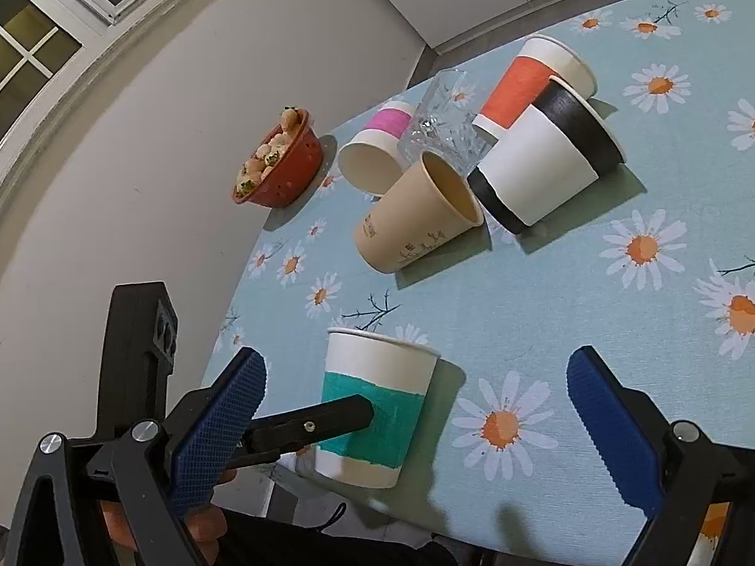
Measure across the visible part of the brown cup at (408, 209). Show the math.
Real size ≈ 5.6 cm
Edges: (394, 184), (431, 250)
Apparent size = sqrt((431 - 394)^2 + (250 - 184)^2) = 76 px
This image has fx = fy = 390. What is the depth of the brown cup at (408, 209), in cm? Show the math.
Distance = focal length * real size / apparent size = 390 * 5.6 / 76 = 28.7 cm
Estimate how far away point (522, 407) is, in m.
0.199
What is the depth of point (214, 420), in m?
0.077
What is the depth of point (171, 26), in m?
0.722
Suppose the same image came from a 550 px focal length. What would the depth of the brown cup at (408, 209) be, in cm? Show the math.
Distance = focal length * real size / apparent size = 550 * 5.6 / 76 = 40.5 cm
